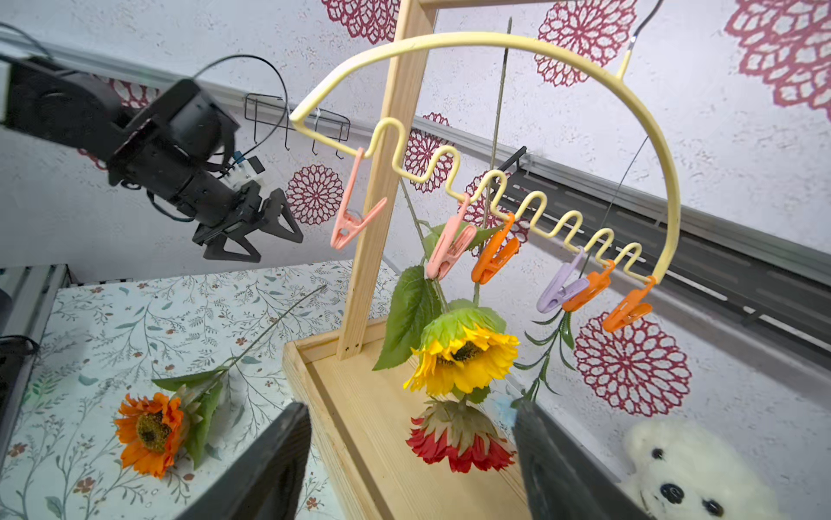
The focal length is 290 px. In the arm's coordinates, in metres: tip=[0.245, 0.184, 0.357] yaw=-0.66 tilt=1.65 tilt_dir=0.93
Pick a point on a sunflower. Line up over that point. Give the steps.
Sunflower: pixel (154, 425)
Going straight down, the gripper lands: below the picture
Error right in the picture ~ -0.242 m
Error up in the picture ~ 0.177 m
Picture right, in the arm's axes = (cos(yaw), sin(yaw)) = (cos(-0.66), sin(-0.66)) = (0.790, -0.613)
Picture up, in the arm's axes = (-sin(yaw), cos(yaw)) = (0.613, 0.790)
Move = error right * picture right + error up * picture up = -0.242 * (0.790, -0.613) + 0.177 * (0.613, 0.790) = (-0.083, 0.288) m
New position = tip + move = (0.245, 0.184) + (-0.083, 0.288) = (0.162, 0.472) m
Distance to move = sqrt((-0.083)**2 + 0.288**2) = 0.300 m
Already lined up (within 0.02 m)? 0.300 >= 0.02, so no
